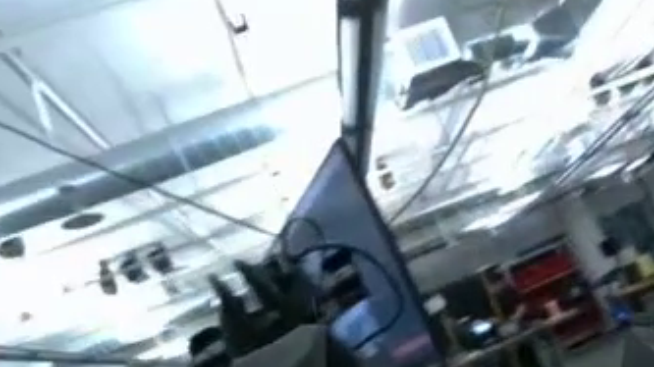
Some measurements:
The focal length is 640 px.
The spot at pixel (433,258) — depth? Roughly is fine. Say it as you would aloud.
five hundred eighteen centimetres

Report the depth value at the spot at pixel (6,277). Roughly is fine. Say it as you would aloud.
five hundred three centimetres

Which is farther out, the spot at pixel (179,34) or the spot at pixel (42,281)?
the spot at pixel (42,281)

Can you tell me whether the spot at pixel (154,203) or the spot at pixel (112,134) is closer to the camera?
the spot at pixel (112,134)

Report the depth value at the spot at pixel (116,169). Roughly is fine. Say it as you would aloud.
four hundred forty-four centimetres

Work out how far the spot at pixel (179,34) is from the spot at pixel (42,281). Roughly is fine. Say it as you would aloud.
two hundred sixty-four centimetres

